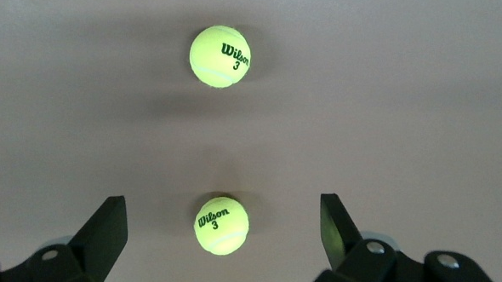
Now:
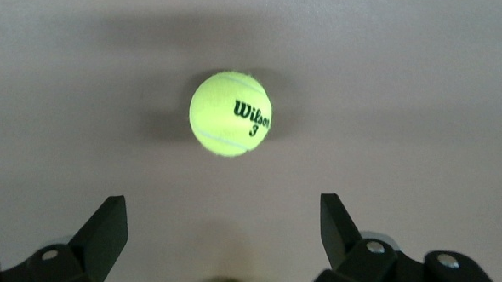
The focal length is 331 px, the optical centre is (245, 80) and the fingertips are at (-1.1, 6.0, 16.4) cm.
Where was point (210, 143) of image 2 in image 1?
[204, 76]
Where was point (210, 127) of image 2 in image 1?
[204, 63]
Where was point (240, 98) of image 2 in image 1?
[226, 41]
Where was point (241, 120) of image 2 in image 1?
[226, 57]
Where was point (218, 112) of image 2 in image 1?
[209, 51]
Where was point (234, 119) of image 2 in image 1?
[222, 57]
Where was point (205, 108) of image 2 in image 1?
[200, 49]
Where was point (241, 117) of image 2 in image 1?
[226, 54]
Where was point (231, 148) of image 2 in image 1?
[220, 80]
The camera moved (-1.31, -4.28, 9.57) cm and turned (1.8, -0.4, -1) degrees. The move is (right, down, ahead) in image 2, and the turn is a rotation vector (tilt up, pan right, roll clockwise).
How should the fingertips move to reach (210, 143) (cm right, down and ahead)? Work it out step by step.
Match in image 1: (204, 76)
Lens distortion: small
Corrected for the turn = (204, 76) rotated by (-1.8, 0.4, 1) degrees = (206, 86)
Shift in y = 86 − 143 = -57 px
Pixels from centre = 86 − 80 = 6 px
Depth = (focal length × move down − pixels from centre × move ahead) / shift = (331 × (-4.28) − 6 × 9.57) / (-57) = (-1416.68 − 57.42) / (-57) = -1474.1 / (-57) = 25.9 cm
Right of the camera = (x − centre x) × depth / focal length = (210 − 245) × 25.9 / 331 = -2.7 cm
Down from the camera = (y − centre y) × depth / focal length = (143 − 80) × 25.9 / 331 = 4.9 cm
From the fingertips = (right, down, depth) − fingertips = (-2.7, 4.9, 25.9) − (-1.1, 6.0, 16.4) = (-1.6, -1.1, 9.5) cm
Between the fingers? no
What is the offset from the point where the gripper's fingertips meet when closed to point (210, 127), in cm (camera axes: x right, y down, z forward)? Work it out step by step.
Match in image 1: (204, 63)
Lens distortion: small
Corrected for the turn = (204, 63) rotated by (-1.8, 0.4, 1) degrees = (207, 73)
Shift in y = 73 − 127 = -54 px
Pixels from centre = 73 − 80 = -7 px
Depth = (focal length × move down − pixels from centre × move ahead) / shift = (331 × (-4.28) − (-7) × 9.57) / (-54) = (-1416.68 − (-66.99)) / (-54) = -1349.69 / (-54) = 25.0 cm
Right of the camera = (x − centre x) × depth / focal length = (210 − 245) × 25.0 / 331 = -2.6 cm
Down from the camera = (y − centre y) × depth / focal length = (127 − 80) × 25.0 / 331 = 3.5 cm
From the fingertips = (right, down, depth) − fingertips = (-2.6, 3.5, 25.0) − (-1.1, 6.0, 16.4) = (-1.5, -2.5, 8.6) cm
Between the fingers? no
